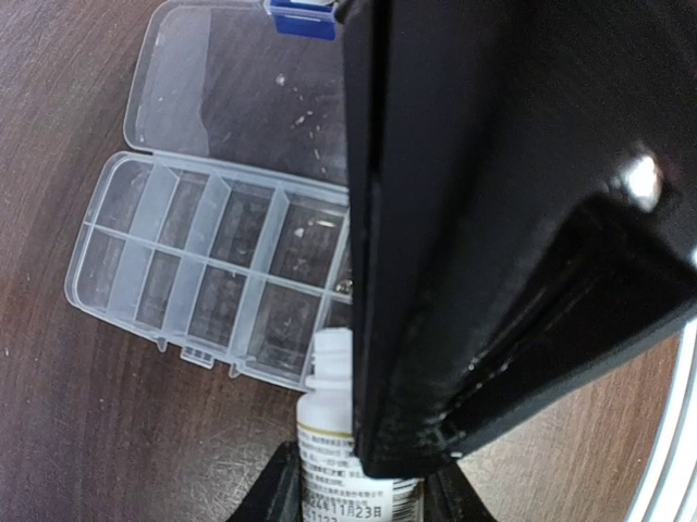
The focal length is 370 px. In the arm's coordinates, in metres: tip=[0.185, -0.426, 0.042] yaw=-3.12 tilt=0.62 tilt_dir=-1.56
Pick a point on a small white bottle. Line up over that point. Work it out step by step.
Small white bottle: at (327, 436)
Going straight down, the gripper lands at: (362, 461)
Offset right in the image: about -0.008 m
Offset up in the image: about 0.013 m
Image right, in the arm's axes = (cos(yaw), sin(yaw)) = (cos(-3.12), sin(-3.12)) = (-1.000, -0.022)
Image up, in the arm's axes = (-sin(yaw), cos(yaw)) = (0.022, -1.000)
Move = offset right * image right + offset up * image up = -0.008 * (-1.000, -0.022) + 0.013 * (0.022, -1.000) = (0.008, -0.013) m
Target = tip + move = (0.185, -0.426) + (0.008, -0.013) = (0.193, -0.439) m
Distance to move = sqrt(0.008^2 + (-0.013)^2) = 0.015 m
Lined up before moving (within 0.02 m)? 0.015 < 0.02, so yes
